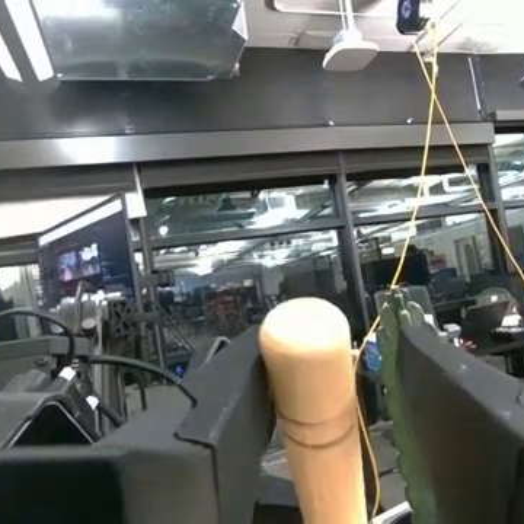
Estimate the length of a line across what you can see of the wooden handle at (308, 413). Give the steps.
True span ≈ 1.7 cm
Endpoints: (278, 417), (357, 407)
Span in pixels = √((357 − 278)² + (417 − 407)²) = 80 px
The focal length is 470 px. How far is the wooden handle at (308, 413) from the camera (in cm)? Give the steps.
Depth = focal length × true span / span in pixels = 470 × 1.7 / 80 = 10.0 cm
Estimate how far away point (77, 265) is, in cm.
119.5
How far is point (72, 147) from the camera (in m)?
3.082
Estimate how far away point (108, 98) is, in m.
3.193
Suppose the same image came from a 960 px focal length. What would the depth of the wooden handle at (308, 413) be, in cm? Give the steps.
Depth = focal length × true span / span in pixels = 960 × 1.7 / 80 = 20.4 cm
